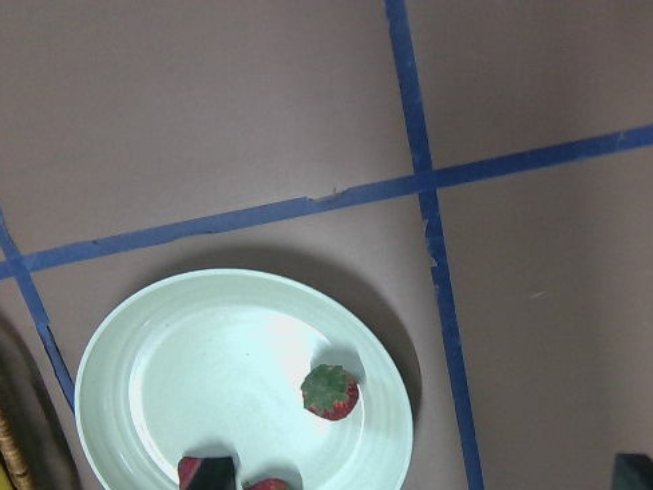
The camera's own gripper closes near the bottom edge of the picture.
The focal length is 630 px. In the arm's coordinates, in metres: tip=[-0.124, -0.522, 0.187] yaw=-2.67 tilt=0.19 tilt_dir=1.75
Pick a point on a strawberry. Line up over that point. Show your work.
Strawberry: at (329, 388)
Spot straight below the gripper: (424, 255)
Offset right in the picture ≈ -0.050 m
Offset up in the picture ≈ -0.067 m
Picture right, in the arm's axes = (cos(yaw), sin(yaw)) = (cos(-2.67), sin(-2.67)) = (-0.891, -0.454)
Picture up, in the arm's axes = (-sin(yaw), cos(yaw)) = (0.454, -0.891)
Move = offset right × picture right + offset up × picture up = -0.050 × (-0.891, -0.454) + (-0.067) × (0.454, -0.891) = (0.014, 0.082) m
New position = tip + move = (-0.124, -0.522) + (0.014, 0.082) = (-0.110, -0.440) m
Length of the move = √(0.014² + 0.082²) = 0.083 m
Lined up already (within 0.02 m)? 0.083 ≥ 0.02, so no
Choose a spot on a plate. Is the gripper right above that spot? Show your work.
Plate: at (196, 367)
Spot straight below the gripper: (424, 255)
Offset right in the picture ≈ -0.132 m
Offset up in the picture ≈ -0.066 m
Picture right, in the arm's axes = (cos(yaw), sin(yaw)) = (cos(-2.67), sin(-2.67)) = (-0.891, -0.454)
Picture up, in the arm's axes = (-sin(yaw), cos(yaw)) = (0.454, -0.891)
Move = offset right × picture right + offset up × picture up = -0.132 × (-0.891, -0.454) + (-0.066) × (0.454, -0.891) = (0.088, 0.119) m
New position = tip + move = (-0.124, -0.522) + (0.088, 0.119) = (-0.036, -0.403) m
Length of the move = √(0.088² + 0.119²) = 0.148 m
Lined up (within 0.02 m)? 0.148 ≥ 0.02, so no
